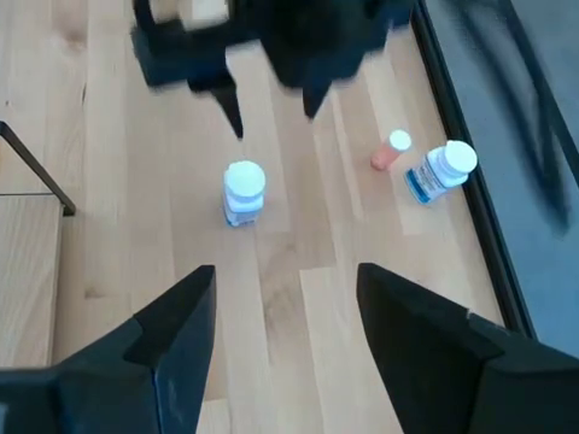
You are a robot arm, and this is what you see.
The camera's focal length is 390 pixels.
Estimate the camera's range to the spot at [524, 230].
Looks like 155.5 centimetres.
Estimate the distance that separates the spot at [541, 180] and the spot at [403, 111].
Looks like 137.9 centimetres.
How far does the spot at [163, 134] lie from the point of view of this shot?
Looks like 47.5 centimetres.
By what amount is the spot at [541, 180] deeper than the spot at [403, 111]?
The spot at [541, 180] is farther by 109.0 centimetres.
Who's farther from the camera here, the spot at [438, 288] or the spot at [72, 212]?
The farther one is the spot at [438, 288].
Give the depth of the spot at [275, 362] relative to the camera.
Roughly 42.0 centimetres from the viewpoint.
